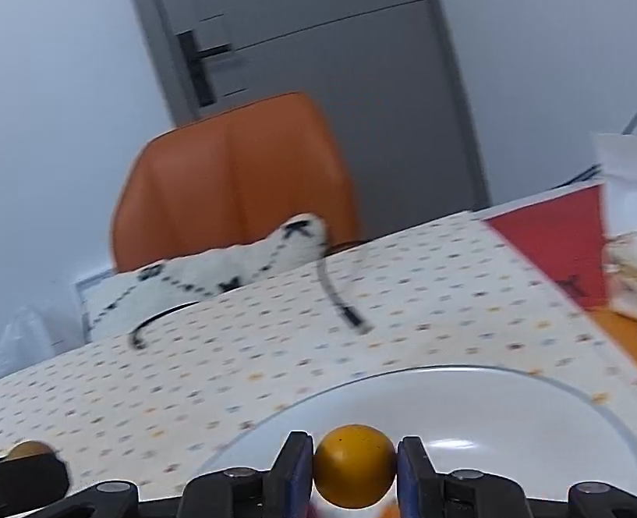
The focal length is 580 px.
- real distance the surface at 550,176 to the surface at 369,253 (m): 0.98
- lens-to-surface at 50,122 distance (m): 1.63
- the surface at 550,176 distance to camera (m): 1.37
